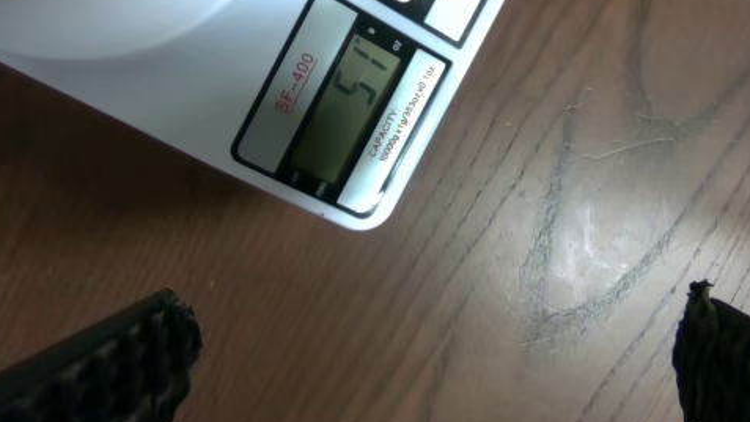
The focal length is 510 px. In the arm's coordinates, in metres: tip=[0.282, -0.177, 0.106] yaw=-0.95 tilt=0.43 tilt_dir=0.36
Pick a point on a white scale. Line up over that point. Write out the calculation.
White scale: at (299, 92)
Where the gripper would land: (405, 217)
Gap right in the picture ≈ -0.039 m
Gap up in the picture ≈ 0.049 m
Picture right, in the arm's axes = (cos(yaw), sin(yaw)) = (cos(-0.95), sin(-0.95)) = (0.582, -0.813)
Picture up, in the arm's axes = (-sin(yaw), cos(yaw)) = (0.813, 0.582)
Move = gap right × picture right + gap up × picture up = -0.039 × (0.582, -0.813) + 0.049 × (0.813, 0.582) = (0.017, 0.060) m
Goal = tip + move = (0.282, -0.177) + (0.017, 0.060) = (0.299, -0.117) m
Distance to move = √(0.017² + 0.060²) = 0.062 m
Lined up to begin with (within 0.02 m)? 0.062 ≥ 0.02, so no
